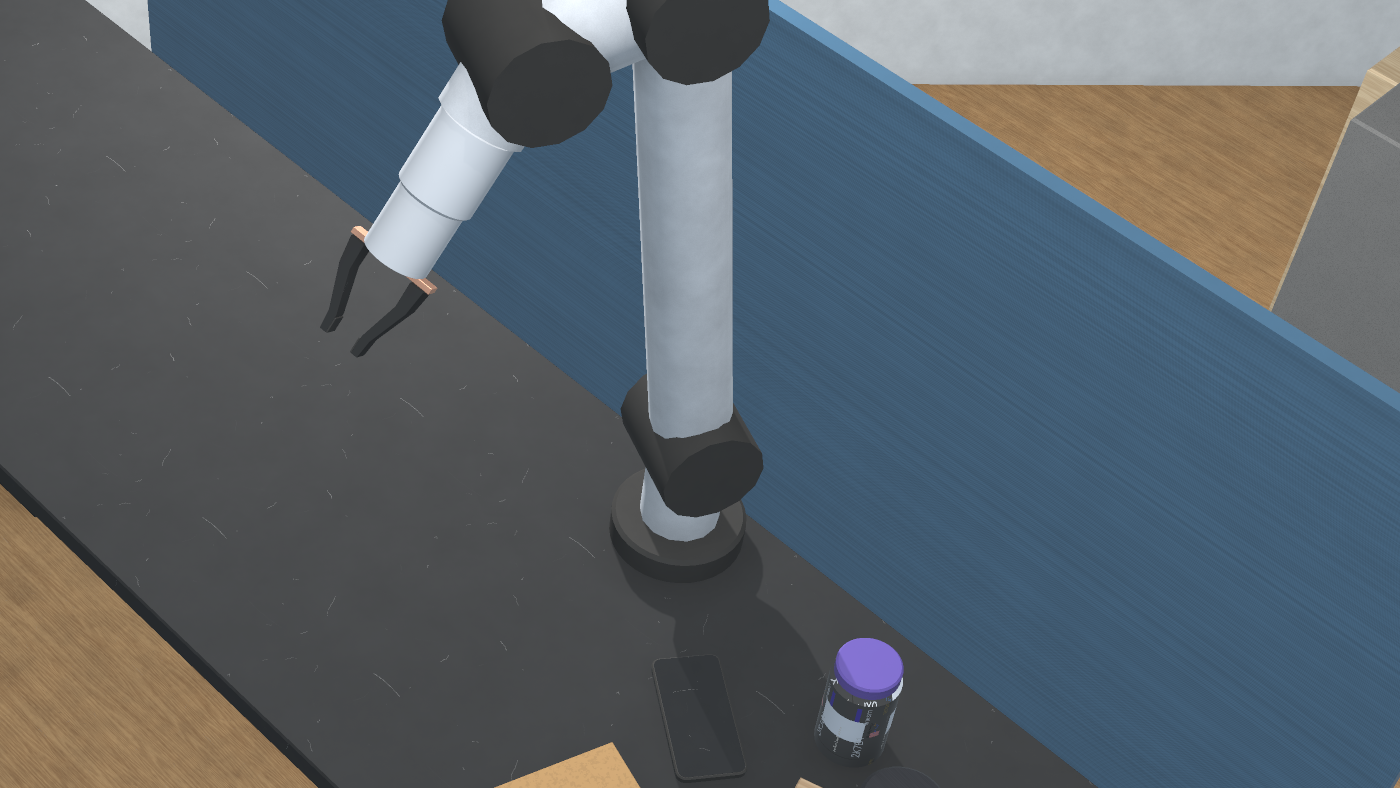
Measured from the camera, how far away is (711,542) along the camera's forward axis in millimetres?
2176

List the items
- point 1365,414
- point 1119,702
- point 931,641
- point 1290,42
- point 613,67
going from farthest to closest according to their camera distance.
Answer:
point 1290,42 → point 931,641 → point 1119,702 → point 1365,414 → point 613,67

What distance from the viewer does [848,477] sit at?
7.910ft

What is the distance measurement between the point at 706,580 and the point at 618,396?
51.8 cm

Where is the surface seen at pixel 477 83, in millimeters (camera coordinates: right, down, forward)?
(-176, -246, 1706)

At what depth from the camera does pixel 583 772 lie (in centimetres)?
196.6

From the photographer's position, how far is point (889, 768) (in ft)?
6.579

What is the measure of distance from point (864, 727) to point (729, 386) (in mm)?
343

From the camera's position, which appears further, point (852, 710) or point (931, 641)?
point (931, 641)

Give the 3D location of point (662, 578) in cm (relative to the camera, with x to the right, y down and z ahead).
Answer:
(-3.8, 18.6, 217.1)

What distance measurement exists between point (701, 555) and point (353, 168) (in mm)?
939

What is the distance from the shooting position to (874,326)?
225.8cm

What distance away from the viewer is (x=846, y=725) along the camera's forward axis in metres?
1.995

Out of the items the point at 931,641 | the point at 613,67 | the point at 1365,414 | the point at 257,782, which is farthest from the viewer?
the point at 257,782

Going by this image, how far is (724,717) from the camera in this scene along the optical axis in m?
2.058

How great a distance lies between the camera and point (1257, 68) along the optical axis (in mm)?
4512

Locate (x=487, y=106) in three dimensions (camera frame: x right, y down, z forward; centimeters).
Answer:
(-16.7, -22.6, 169.4)

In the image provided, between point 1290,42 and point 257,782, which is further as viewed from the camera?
point 1290,42

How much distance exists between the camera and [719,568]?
218.1 cm

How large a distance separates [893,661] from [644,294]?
408 millimetres

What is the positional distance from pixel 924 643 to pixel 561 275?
624mm

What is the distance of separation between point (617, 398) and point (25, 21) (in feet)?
2.890

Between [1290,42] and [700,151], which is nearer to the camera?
[700,151]
